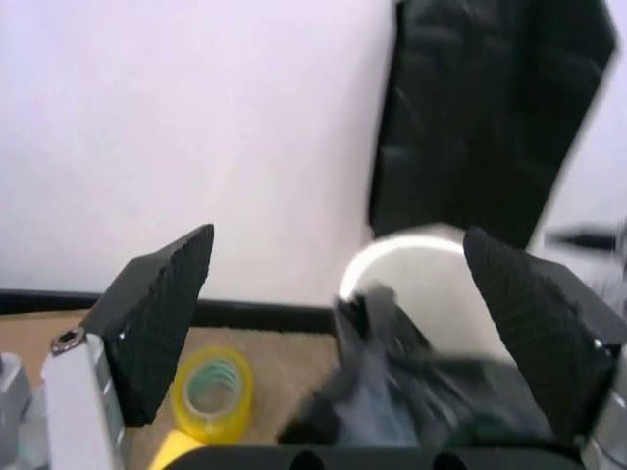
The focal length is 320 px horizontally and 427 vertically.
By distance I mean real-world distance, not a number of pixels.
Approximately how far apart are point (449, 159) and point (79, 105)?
0.539 meters

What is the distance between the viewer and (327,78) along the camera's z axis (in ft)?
1.503

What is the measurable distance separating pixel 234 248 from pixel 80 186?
9.43 inches

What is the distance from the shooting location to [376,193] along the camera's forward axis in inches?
19.27

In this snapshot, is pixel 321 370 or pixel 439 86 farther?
pixel 321 370

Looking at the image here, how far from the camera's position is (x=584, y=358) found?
2.94 inches

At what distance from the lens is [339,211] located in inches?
21.57

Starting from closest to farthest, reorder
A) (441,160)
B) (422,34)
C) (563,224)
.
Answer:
(422,34) < (441,160) < (563,224)

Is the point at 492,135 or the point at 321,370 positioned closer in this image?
the point at 492,135

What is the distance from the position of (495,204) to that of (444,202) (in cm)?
8.1

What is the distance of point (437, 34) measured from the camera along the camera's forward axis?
41.0 centimetres

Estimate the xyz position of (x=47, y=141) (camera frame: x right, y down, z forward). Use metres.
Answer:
(-0.378, -0.099, 0.449)

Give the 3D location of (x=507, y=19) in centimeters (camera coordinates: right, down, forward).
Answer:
(25.5, -21.2, 41.8)

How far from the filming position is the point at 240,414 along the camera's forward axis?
47.2 centimetres

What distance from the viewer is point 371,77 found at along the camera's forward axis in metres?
0.465

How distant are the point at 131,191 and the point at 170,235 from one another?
7.6 cm

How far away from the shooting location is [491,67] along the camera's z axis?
44.1 centimetres

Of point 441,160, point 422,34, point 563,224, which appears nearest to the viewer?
point 422,34

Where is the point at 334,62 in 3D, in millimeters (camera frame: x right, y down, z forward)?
(29, -182, 451)

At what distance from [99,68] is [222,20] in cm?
17.1

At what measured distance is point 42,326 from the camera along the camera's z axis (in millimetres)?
489

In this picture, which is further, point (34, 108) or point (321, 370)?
point (321, 370)

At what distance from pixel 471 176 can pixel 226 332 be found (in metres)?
0.481
